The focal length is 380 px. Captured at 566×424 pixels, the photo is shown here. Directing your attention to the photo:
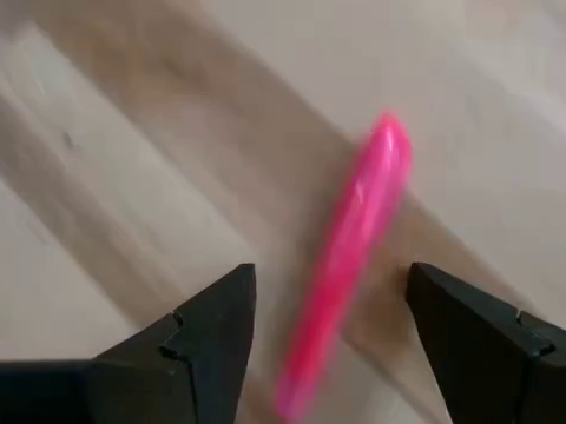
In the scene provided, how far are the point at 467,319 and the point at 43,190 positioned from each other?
0.385ft

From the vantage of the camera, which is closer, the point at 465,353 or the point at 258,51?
the point at 465,353

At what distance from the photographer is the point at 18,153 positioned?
4.57 inches

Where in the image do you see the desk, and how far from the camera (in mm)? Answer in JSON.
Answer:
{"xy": [94, 141], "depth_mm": 113}

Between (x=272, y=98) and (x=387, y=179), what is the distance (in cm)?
3.9

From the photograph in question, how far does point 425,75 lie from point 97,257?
0.340ft

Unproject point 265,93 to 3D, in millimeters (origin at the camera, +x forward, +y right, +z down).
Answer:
(106, -5, -33)

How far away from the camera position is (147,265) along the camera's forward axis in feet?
0.355

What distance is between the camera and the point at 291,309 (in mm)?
102

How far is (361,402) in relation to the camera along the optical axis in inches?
3.84

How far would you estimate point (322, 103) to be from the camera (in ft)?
0.341

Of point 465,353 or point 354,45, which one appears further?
point 354,45

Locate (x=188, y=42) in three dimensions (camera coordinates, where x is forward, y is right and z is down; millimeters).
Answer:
(111, -27, -48)

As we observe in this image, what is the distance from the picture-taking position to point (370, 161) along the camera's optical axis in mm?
95

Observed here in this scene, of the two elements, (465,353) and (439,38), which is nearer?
(465,353)

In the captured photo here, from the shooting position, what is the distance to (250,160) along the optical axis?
10.6 cm

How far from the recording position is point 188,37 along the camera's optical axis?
0.111 metres

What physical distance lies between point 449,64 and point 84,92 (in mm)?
104

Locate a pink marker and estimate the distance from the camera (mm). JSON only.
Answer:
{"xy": [348, 259], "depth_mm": 96}
